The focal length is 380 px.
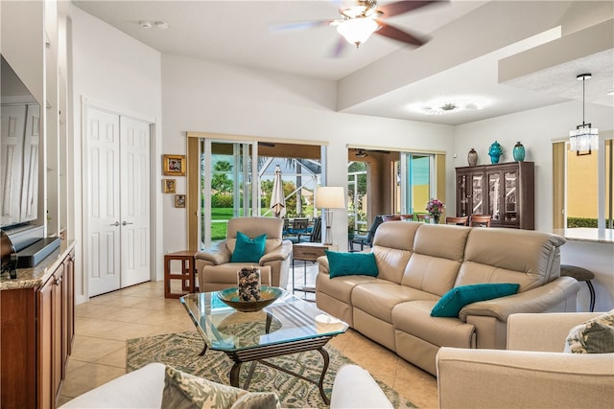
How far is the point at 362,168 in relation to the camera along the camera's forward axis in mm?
11484

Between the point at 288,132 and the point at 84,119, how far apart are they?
10.2 ft

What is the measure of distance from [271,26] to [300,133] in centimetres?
220

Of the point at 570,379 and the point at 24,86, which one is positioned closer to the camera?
the point at 570,379

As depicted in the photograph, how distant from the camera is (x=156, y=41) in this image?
5.15 metres

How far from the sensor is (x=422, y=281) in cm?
326

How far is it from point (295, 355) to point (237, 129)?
4.14m

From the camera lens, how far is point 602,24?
10.1ft

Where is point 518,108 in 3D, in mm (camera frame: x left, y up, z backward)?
(-3815, 1730, -6766)

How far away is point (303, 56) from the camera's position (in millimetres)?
5668

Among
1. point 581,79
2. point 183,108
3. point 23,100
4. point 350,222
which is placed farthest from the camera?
point 350,222

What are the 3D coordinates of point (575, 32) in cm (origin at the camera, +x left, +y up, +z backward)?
(-239, 154, -335)

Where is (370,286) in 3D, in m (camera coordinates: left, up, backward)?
(-0.55, -0.72, -3.25)

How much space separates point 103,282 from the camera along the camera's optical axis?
476 cm

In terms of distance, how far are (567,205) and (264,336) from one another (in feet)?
21.2

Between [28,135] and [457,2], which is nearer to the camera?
[28,135]

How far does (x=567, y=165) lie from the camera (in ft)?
21.9

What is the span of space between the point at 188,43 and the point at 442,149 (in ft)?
18.2

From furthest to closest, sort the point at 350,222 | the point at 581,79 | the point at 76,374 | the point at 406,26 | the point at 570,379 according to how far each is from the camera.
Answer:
the point at 350,222
the point at 406,26
the point at 581,79
the point at 76,374
the point at 570,379

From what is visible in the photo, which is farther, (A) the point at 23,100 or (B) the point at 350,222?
(B) the point at 350,222

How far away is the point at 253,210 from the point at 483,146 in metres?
4.88

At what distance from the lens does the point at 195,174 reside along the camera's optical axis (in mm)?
5750

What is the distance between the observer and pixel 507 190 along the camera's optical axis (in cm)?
684
